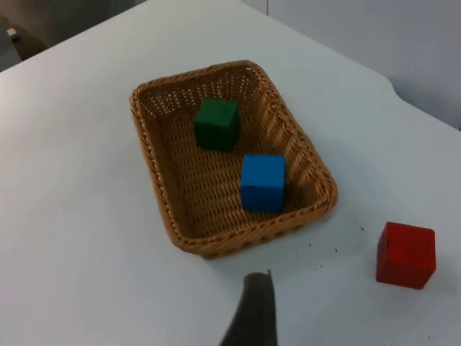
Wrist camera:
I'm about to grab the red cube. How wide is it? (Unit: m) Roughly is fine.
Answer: roughly 0.06 m
